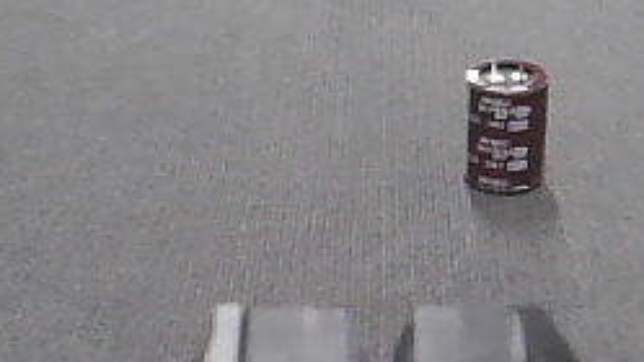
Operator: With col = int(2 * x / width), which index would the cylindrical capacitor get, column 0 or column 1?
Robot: column 1
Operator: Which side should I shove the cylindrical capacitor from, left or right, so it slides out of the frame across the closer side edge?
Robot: left
